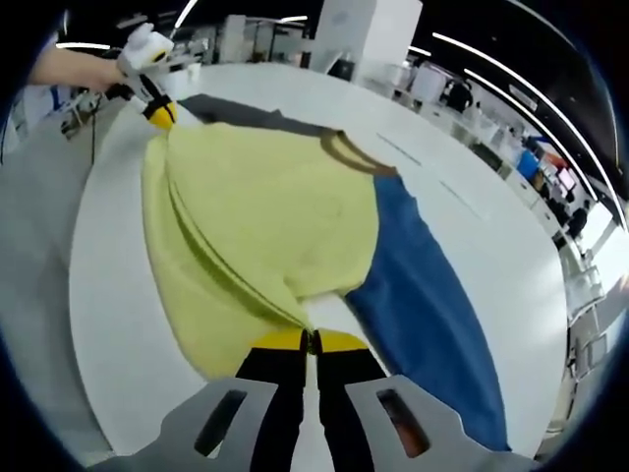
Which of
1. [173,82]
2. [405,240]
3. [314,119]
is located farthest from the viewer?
[173,82]

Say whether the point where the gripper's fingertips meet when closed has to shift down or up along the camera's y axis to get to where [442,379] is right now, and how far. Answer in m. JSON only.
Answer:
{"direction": "down", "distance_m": 0.063}

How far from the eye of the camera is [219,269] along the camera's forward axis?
14.4 centimetres

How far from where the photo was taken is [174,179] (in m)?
0.195

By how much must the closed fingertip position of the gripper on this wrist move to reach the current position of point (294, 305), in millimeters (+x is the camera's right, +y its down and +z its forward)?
(-22, -10, 5)

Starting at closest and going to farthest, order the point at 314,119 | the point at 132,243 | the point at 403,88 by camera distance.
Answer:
the point at 132,243, the point at 314,119, the point at 403,88

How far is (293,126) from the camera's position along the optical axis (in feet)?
1.113

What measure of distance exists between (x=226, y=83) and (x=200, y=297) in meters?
0.801

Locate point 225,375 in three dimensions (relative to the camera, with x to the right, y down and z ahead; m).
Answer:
(-0.053, 0.087, 0.102)

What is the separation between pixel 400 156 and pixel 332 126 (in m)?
0.149

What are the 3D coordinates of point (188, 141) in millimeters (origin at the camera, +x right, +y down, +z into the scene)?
(-185, -144, 252)

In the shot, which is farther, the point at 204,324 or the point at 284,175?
the point at 284,175

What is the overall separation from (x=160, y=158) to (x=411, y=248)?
32.9 cm

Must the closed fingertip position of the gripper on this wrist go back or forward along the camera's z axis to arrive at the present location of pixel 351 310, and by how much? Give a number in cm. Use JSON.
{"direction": "forward", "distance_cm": 2.4}

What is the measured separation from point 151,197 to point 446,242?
1.147ft

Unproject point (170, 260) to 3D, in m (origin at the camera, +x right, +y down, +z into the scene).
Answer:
(-0.114, 0.019, 0.142)

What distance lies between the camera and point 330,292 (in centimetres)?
15.8

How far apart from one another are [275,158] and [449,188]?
0.318 m

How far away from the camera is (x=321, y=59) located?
7.630ft

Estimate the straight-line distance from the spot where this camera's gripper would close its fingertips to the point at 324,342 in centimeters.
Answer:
3.8

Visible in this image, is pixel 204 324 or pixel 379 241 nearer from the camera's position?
pixel 204 324

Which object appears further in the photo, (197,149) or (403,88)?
(403,88)

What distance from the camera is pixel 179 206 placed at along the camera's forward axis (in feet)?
0.568

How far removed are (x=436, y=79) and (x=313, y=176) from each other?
245.6 cm

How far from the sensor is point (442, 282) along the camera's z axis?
7.10 inches

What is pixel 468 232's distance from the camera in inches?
9.91

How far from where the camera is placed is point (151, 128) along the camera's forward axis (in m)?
0.293
